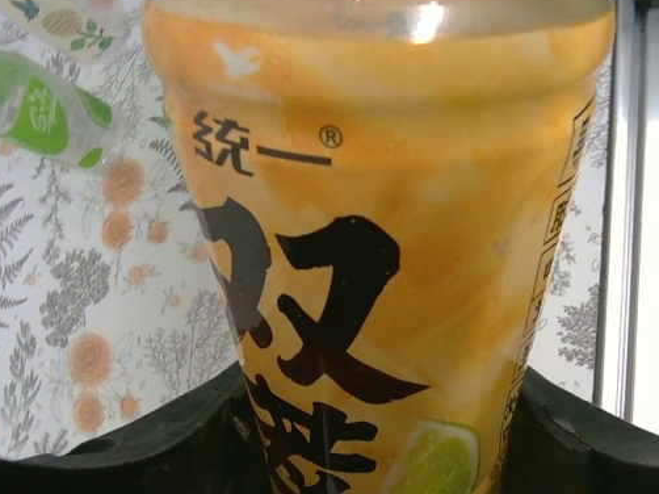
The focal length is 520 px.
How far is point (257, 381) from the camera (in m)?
0.085
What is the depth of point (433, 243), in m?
0.062
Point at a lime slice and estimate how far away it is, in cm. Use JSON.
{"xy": [433, 476], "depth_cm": 8.6}
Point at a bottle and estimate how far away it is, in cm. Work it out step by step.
Pixel: (22, 104)
Edge pixels: (20, 146), (52, 74)
Span in pixels = √((52 − 20)² + (146 − 74)²) = 79 px
Real span ≈ 5.4 cm
Depth = focal length × real span ÷ span in pixels = 520 × 5.4 ÷ 79 = 35.5 cm
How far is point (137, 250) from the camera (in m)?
0.411
